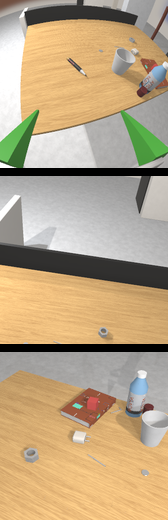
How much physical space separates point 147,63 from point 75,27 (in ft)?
1.669

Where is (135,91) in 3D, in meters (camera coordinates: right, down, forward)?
(0.217, 0.026, 0.381)

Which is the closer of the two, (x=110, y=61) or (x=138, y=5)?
(x=110, y=61)

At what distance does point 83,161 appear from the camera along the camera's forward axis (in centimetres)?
66.1

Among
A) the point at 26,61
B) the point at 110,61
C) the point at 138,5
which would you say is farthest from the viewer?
the point at 138,5

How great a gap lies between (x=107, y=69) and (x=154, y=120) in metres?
1.074

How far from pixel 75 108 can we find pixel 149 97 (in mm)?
331

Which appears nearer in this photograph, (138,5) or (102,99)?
(102,99)

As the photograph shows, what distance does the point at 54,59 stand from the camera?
0.411 meters

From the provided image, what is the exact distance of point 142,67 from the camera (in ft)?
1.568

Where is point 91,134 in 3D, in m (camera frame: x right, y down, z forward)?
(0.078, 0.450, 0.803)

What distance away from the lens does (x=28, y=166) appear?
544mm

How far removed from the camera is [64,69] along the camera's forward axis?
1.261 ft

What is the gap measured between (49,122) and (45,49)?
34.4 cm

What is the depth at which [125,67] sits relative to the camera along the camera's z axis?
0.360 meters

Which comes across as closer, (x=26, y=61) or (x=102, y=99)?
(x=102, y=99)

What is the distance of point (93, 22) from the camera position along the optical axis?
715 millimetres

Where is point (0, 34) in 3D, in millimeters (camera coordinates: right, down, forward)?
(-1967, -1302, 1612)

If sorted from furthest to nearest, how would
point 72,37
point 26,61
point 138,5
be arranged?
point 138,5 > point 72,37 > point 26,61

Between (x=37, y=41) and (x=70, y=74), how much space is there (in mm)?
310

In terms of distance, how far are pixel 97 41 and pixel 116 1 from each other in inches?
88.47

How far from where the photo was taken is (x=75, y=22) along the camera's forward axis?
2.200 ft

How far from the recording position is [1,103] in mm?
804
